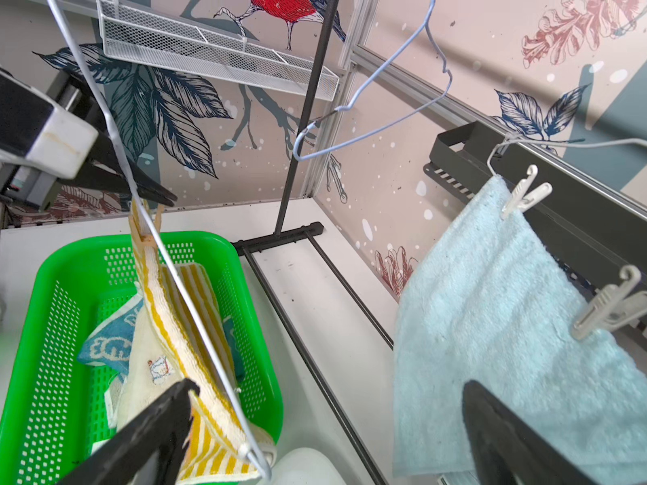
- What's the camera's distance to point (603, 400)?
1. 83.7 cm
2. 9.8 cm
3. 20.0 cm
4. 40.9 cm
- 3.
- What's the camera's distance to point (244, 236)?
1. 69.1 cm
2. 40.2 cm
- 1.
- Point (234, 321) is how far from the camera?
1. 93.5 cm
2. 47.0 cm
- 2.
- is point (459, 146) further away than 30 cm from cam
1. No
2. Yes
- 2.
